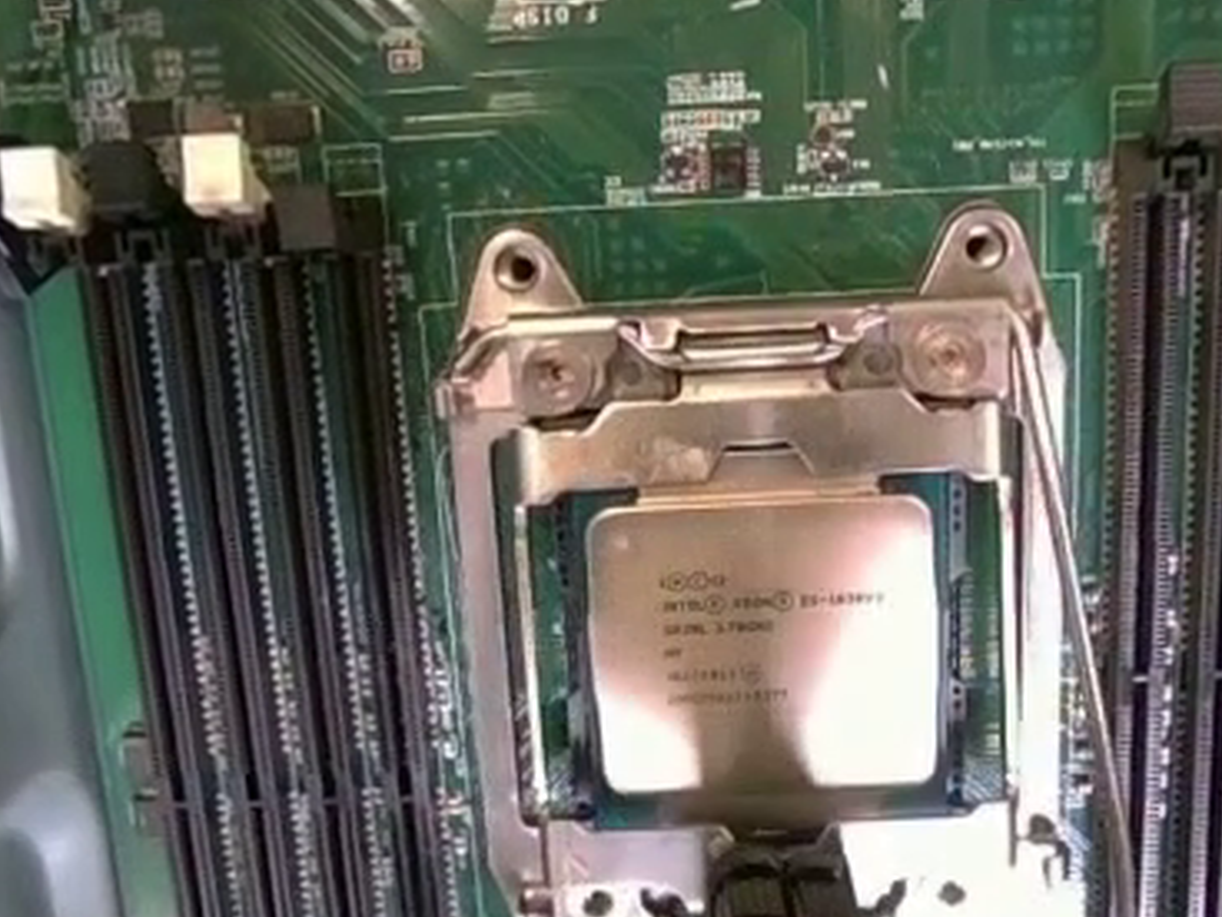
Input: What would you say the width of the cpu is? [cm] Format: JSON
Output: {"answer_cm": 4.3}
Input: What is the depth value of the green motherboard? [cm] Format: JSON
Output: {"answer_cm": 15.3}
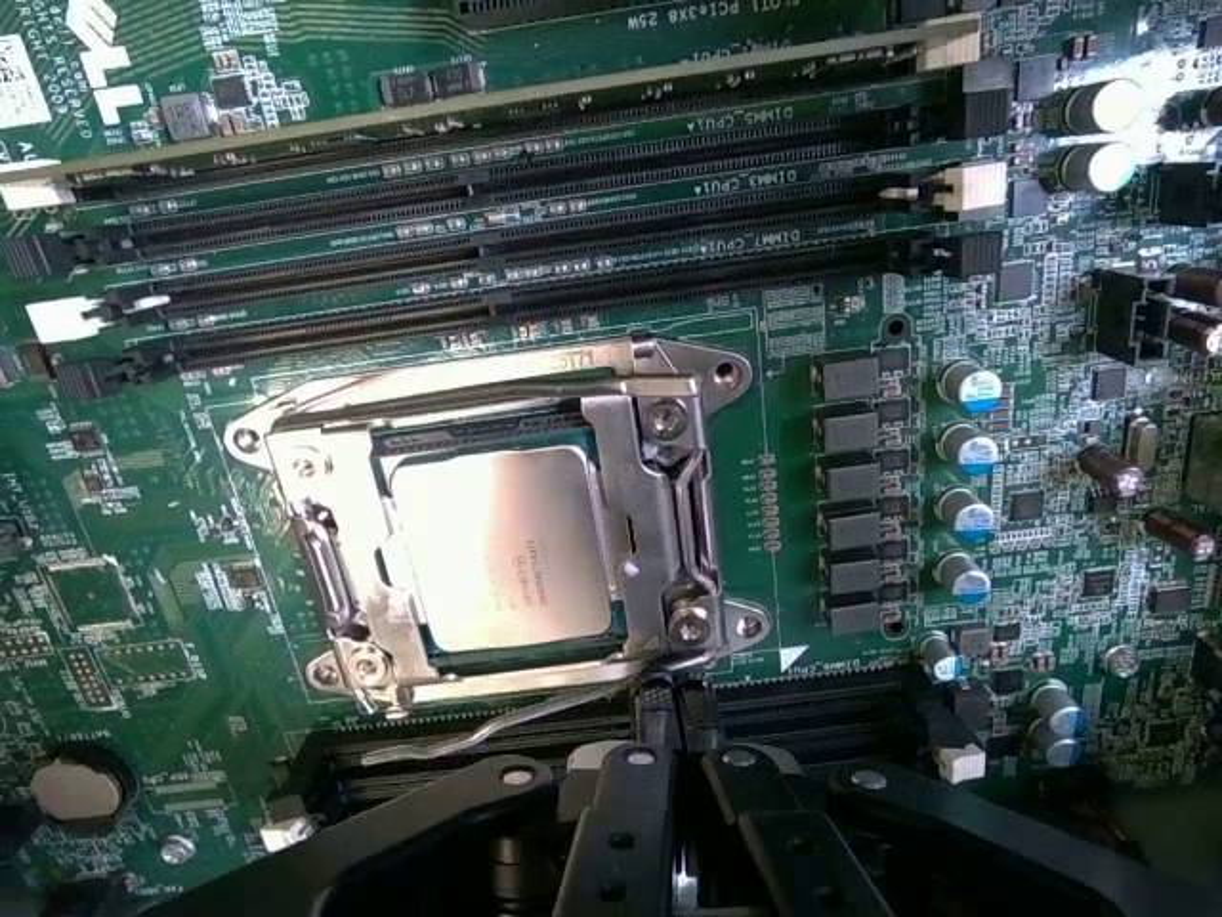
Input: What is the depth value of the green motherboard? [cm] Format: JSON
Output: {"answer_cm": 15.8}
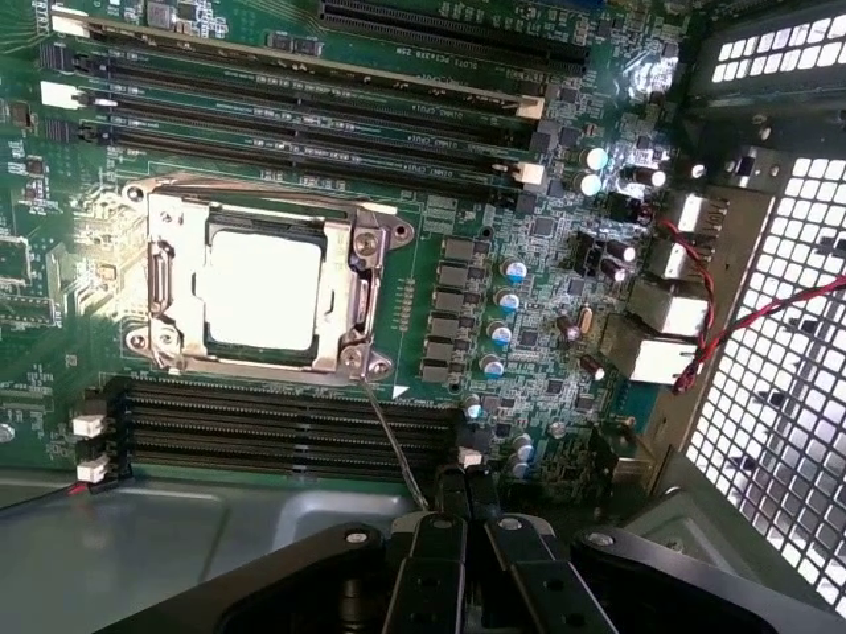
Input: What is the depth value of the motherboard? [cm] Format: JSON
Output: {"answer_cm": 20.8}
